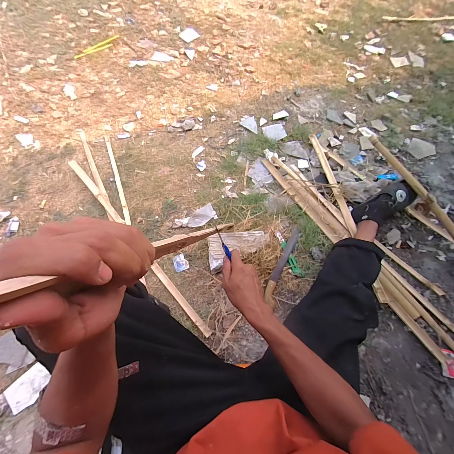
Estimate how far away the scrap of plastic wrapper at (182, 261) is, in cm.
83.0
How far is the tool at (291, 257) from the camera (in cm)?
83.9
